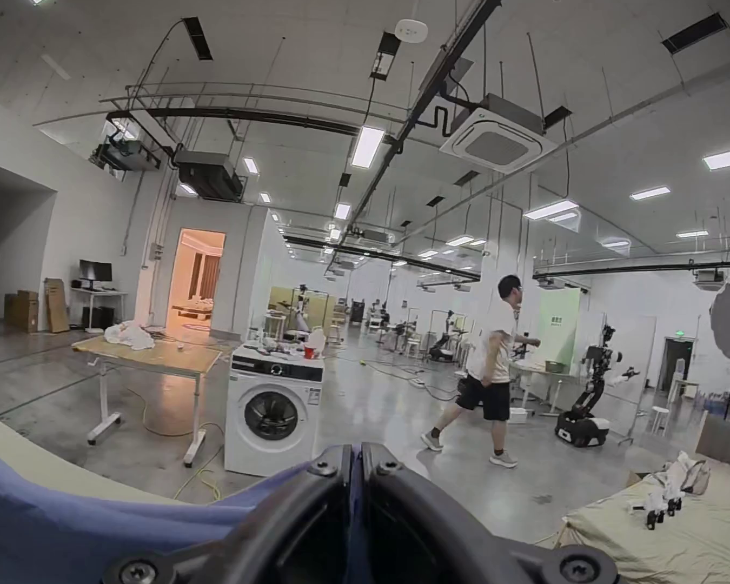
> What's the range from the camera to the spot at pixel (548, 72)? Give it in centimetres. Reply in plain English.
The distance from the camera to the spot at pixel (548, 72) is 358.3 cm.
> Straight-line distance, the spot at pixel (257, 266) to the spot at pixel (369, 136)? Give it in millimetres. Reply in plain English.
The real-world distance between the spot at pixel (257, 266) and the spot at pixel (369, 136) is approximately 4062 mm.
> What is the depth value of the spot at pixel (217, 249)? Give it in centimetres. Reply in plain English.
Along the camera's viewing axis, the spot at pixel (217, 249) is 662.8 cm out.
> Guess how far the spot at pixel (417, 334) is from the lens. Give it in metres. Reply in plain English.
From the viewpoint of this photo, the spot at pixel (417, 334) is 8.614 m away.
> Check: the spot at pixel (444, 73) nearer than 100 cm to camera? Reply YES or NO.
NO
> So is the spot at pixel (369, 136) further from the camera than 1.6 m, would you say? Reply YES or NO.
YES
